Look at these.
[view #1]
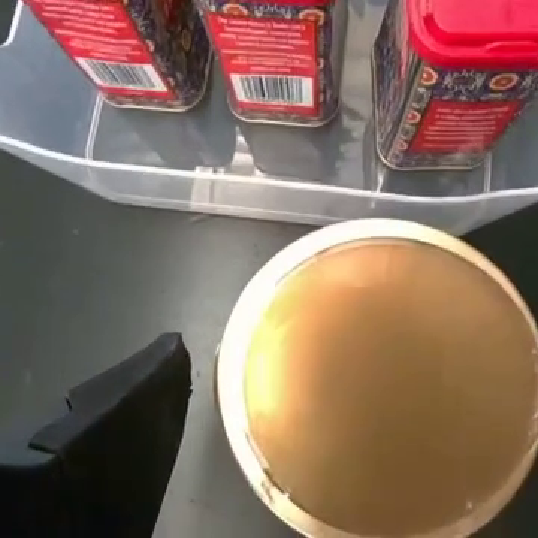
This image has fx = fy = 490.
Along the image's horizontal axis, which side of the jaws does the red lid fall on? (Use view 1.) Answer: Right
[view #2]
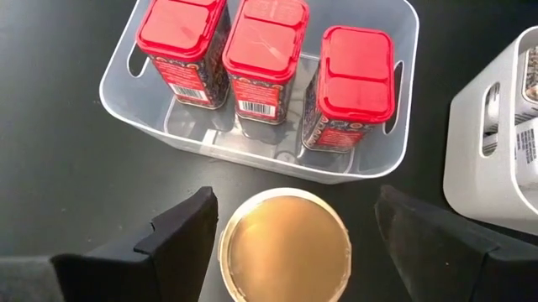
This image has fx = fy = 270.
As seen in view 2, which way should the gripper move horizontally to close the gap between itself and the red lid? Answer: Right
